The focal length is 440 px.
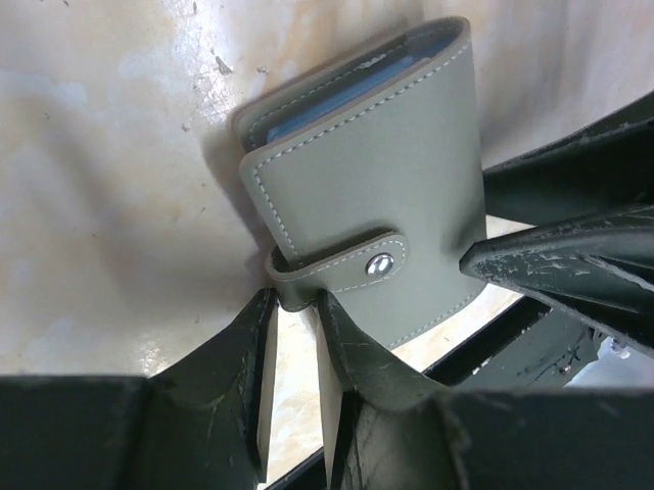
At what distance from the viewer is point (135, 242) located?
114 millimetres

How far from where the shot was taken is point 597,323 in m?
0.159

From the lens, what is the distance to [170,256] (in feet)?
0.400

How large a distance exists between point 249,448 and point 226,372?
1.5 cm

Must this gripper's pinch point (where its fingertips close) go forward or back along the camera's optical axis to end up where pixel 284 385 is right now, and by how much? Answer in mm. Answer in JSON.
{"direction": "forward", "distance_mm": 27}

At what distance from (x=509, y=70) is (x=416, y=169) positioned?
7.9 centimetres

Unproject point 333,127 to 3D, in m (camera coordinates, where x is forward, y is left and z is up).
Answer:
(0.115, -0.001, 0.031)

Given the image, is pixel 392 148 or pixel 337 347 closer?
pixel 337 347

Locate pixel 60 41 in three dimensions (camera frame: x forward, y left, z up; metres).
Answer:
(0.086, 0.055, 0.042)

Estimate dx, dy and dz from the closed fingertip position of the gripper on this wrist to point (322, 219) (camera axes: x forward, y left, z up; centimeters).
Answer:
(-2.0, -1.0, 2.7)

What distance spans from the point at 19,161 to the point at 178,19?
0.156ft

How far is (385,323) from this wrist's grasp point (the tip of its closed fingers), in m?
0.039

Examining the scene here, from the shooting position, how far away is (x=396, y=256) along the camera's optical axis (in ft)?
0.479

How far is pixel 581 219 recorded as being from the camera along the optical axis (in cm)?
14.4

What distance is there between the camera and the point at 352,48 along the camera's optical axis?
130 mm

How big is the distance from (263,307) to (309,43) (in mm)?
74

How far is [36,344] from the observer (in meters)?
0.108

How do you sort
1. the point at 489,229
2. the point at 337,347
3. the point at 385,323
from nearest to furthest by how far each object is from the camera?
the point at 337,347 < the point at 385,323 < the point at 489,229

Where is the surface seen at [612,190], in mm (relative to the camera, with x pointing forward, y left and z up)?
(168, -104, 20)

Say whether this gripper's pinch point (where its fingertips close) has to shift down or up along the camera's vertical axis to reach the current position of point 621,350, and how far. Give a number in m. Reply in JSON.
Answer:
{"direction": "down", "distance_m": 0.083}

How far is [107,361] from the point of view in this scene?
4.85 inches

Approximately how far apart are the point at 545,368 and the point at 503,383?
0.052 m

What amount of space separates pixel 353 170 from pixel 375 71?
0.031m

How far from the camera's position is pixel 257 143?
121 millimetres

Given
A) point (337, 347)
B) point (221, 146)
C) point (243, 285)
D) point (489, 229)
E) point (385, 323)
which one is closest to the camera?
point (337, 347)

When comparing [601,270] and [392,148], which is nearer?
[392,148]

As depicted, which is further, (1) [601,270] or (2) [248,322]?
(1) [601,270]
